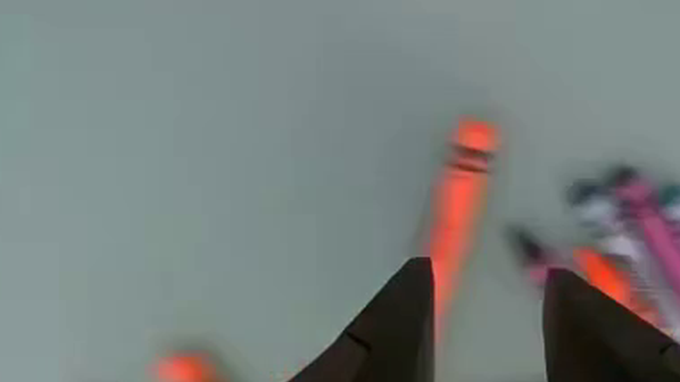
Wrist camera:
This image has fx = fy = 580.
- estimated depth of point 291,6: 13.5 centimeters.
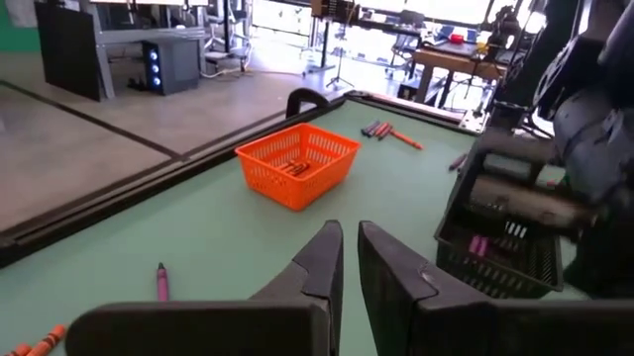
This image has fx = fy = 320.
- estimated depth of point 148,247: 34.2 centimeters.
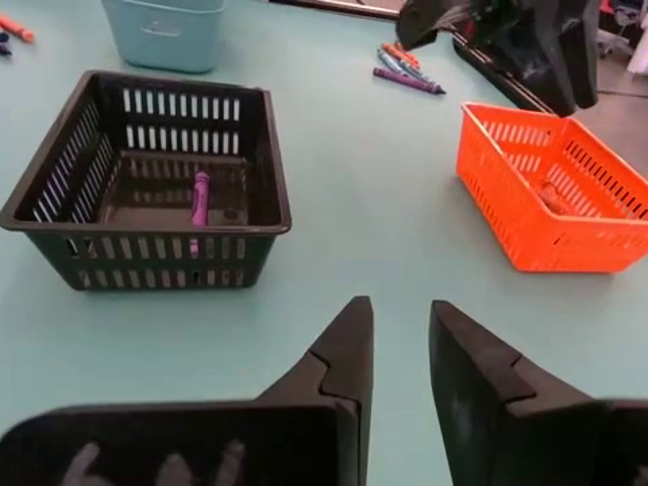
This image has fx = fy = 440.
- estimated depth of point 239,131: 31.9 centimeters.
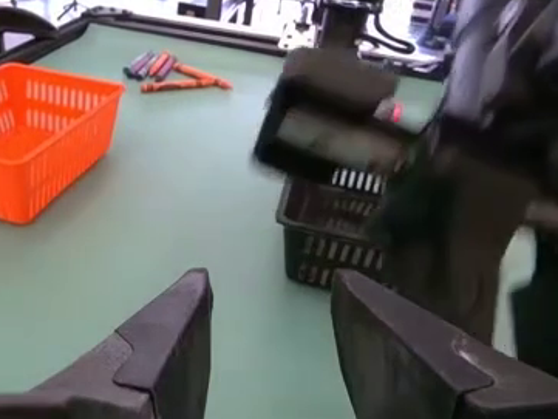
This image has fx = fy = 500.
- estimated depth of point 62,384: 5.8 centimeters.
